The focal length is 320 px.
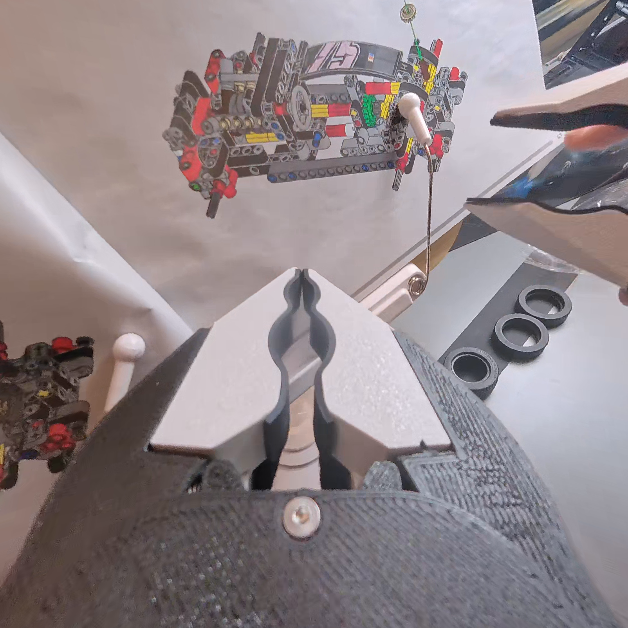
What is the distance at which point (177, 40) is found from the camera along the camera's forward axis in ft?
0.350

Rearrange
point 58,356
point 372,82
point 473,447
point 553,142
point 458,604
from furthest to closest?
point 553,142, point 372,82, point 58,356, point 473,447, point 458,604

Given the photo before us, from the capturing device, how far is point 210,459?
6.3 centimetres

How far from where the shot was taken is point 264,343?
0.091m

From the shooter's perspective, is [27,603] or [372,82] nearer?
[27,603]

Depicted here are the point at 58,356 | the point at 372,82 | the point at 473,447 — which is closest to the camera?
the point at 473,447

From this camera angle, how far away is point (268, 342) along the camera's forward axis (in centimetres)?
9.2

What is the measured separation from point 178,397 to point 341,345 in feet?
0.147

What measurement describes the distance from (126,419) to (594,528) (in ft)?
0.983

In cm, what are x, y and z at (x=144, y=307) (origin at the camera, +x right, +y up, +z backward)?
(-6.2, 0.3, -11.4)

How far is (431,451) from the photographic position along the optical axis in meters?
0.066

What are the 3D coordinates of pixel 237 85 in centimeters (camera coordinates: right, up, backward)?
(-3.0, 8.9, -11.8)

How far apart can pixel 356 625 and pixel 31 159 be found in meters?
0.143

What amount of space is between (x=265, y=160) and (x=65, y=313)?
94 millimetres

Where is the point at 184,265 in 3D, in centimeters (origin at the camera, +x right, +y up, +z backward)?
(-5.3, 2.0, -12.6)

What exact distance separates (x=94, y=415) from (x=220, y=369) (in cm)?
6.8

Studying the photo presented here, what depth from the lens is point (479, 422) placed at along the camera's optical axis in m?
0.072

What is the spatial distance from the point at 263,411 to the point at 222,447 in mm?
11

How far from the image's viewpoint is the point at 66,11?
93 millimetres

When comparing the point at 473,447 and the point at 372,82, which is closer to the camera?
the point at 473,447

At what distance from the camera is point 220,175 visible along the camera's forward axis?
0.124m

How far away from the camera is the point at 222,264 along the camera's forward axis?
132 mm

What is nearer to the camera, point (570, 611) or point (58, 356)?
point (570, 611)
